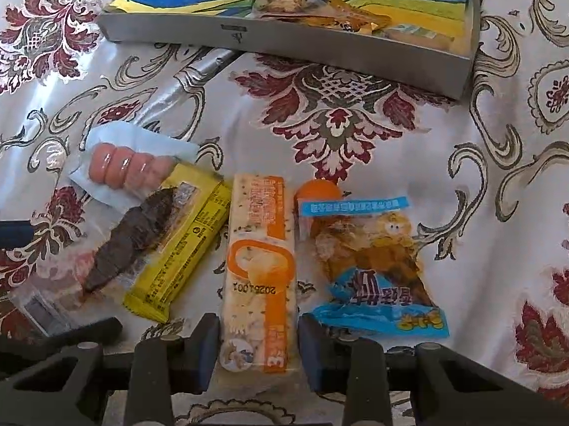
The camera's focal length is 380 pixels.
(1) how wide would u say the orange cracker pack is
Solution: Maybe 2.7 cm.
